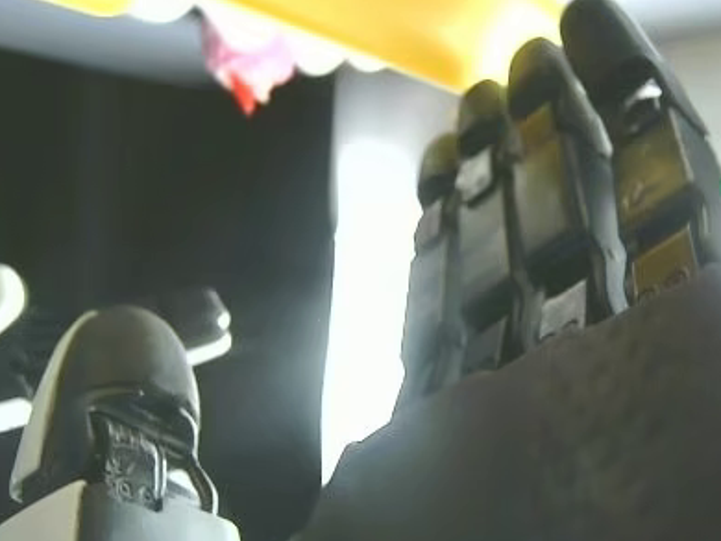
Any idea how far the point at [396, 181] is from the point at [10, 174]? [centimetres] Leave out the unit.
51.9

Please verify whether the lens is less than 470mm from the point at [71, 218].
Nope.

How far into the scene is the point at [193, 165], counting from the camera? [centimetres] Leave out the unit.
78.8

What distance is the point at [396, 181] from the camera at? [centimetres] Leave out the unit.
55.6

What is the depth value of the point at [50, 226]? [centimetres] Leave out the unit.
80.0

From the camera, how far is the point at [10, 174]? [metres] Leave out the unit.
0.804

